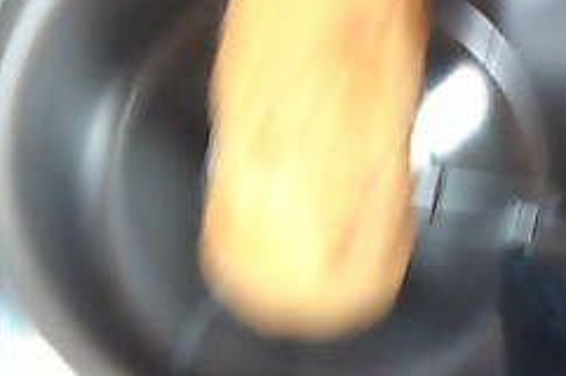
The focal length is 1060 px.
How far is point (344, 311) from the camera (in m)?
0.224
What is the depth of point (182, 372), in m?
0.221
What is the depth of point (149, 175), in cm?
25.1
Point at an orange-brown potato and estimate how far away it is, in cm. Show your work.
Location: (304, 252)
Edge pixels: (211, 112), (410, 128)
Apparent size = sqrt((410 - 211)^2 + (128 - 112)^2) = 200 px
Physical size ≈ 4.3 cm
Distance from the camera = focal length * physical size / apparent size = 1060 * 4.3 / 200 = 22.8 cm
